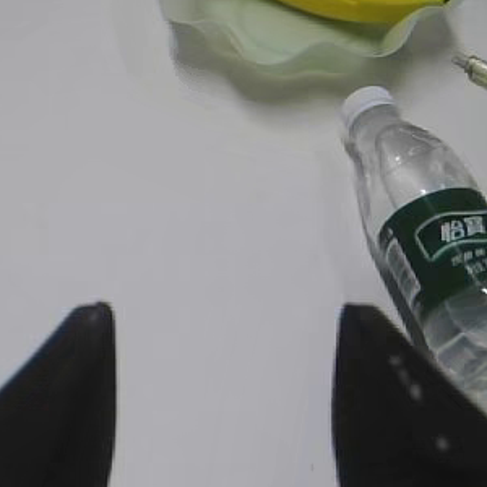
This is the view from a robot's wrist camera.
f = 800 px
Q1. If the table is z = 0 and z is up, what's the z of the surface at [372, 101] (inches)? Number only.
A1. 1.4

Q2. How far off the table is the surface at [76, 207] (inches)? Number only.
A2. 0.0

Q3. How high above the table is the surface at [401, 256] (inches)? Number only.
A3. 1.5

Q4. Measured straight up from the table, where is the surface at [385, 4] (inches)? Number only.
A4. 1.5

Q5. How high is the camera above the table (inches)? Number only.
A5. 13.7

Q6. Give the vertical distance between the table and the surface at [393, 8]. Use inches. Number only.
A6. 1.4

